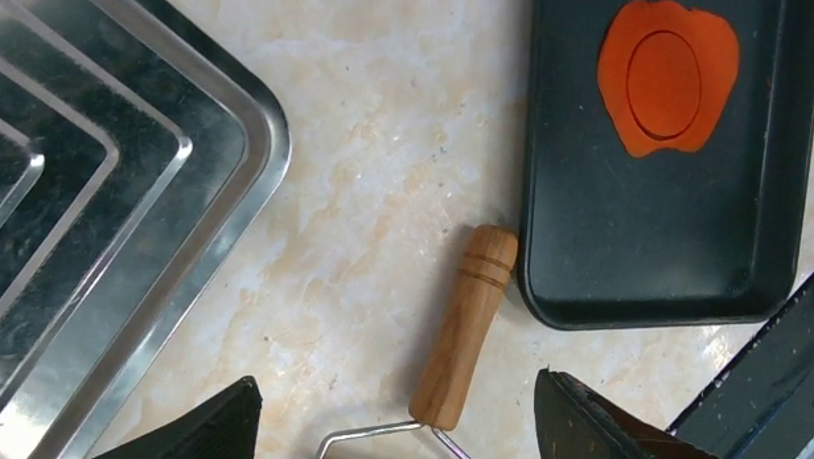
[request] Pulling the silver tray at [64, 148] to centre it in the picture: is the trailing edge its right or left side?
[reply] Left
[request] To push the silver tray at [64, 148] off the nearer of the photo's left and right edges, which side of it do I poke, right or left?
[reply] Right
